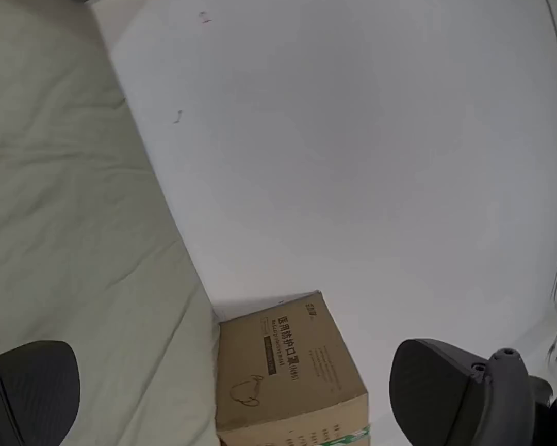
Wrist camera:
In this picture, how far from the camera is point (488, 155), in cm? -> Around 128.8 cm
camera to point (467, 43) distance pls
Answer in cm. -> Around 107.4 cm
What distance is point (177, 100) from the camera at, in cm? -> Around 98.2 cm
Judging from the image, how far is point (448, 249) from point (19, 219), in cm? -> Around 170.2 cm
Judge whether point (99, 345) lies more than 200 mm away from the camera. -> Yes
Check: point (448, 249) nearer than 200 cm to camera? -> Yes
